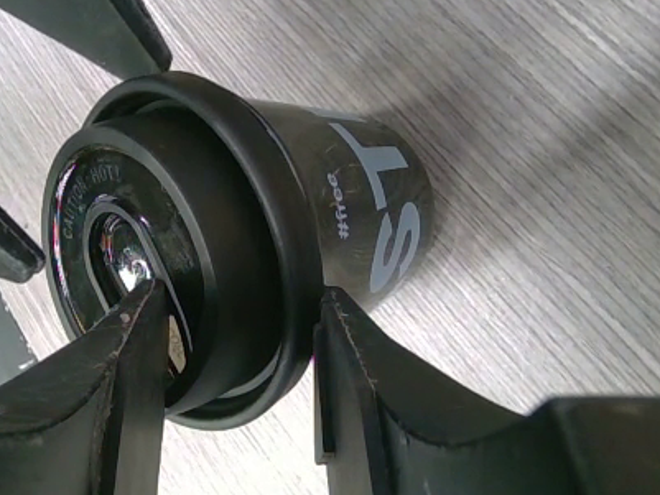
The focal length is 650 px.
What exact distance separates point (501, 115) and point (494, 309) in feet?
0.202

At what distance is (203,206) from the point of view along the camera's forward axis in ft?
0.415

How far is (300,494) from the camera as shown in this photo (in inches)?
10.97

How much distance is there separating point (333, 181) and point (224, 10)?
133 millimetres

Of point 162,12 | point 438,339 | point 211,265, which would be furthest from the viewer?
point 162,12

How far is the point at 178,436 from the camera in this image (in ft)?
1.045

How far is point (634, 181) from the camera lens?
0.185 m

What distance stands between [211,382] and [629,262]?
0.408ft

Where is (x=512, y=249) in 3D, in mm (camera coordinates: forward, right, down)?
(208, 56, 0)

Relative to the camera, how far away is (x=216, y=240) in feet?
0.413

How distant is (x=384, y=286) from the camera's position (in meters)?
0.184

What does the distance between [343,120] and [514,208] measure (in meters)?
0.062

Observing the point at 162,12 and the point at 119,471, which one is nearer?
the point at 119,471

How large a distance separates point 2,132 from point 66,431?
35.1 centimetres

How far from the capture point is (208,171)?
13.0 cm

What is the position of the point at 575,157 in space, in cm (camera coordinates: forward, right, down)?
(19.2, 7.0, -2.6)

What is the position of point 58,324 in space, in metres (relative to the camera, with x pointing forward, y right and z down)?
(0.362, -0.158, 0.045)

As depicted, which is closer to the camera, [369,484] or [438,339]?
[369,484]

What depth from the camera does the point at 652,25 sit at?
0.176m

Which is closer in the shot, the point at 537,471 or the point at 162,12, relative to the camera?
the point at 537,471

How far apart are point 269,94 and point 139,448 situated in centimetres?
17.6

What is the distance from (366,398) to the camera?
0.085m

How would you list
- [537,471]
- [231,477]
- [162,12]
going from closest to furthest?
[537,471], [162,12], [231,477]
